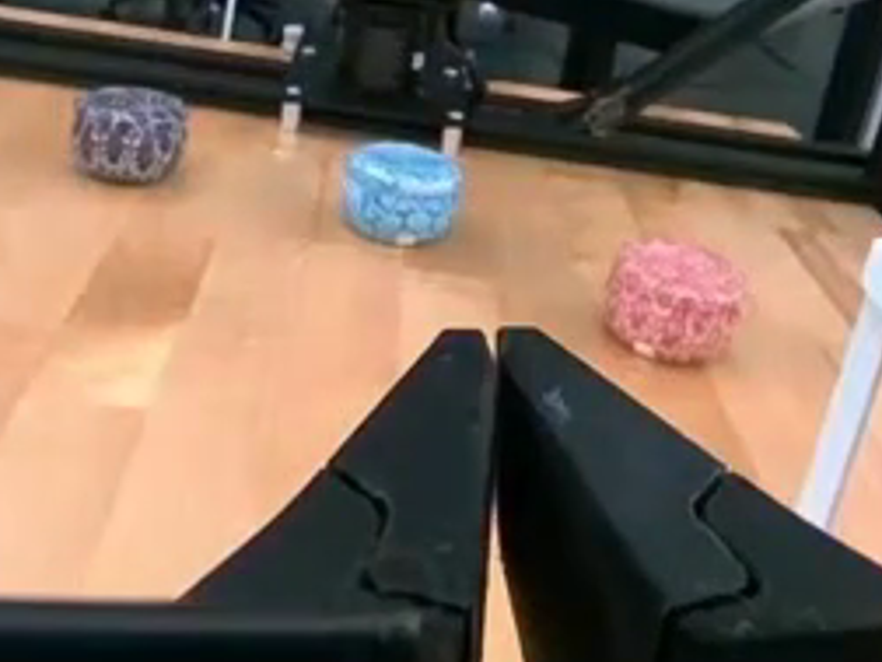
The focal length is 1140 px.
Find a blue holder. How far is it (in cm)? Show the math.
Position in the image: (404, 180)
Edge pixels: (344, 194), (460, 194)
Size in the image = 460 - 344 = 116 px
Real size ~ 6.1 cm
Distance = focal length * real size / size in the image = 1140 * 6.1 / 116 = 59.9 cm
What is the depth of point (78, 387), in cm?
43.6
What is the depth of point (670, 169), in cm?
78.4
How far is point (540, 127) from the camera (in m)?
0.785
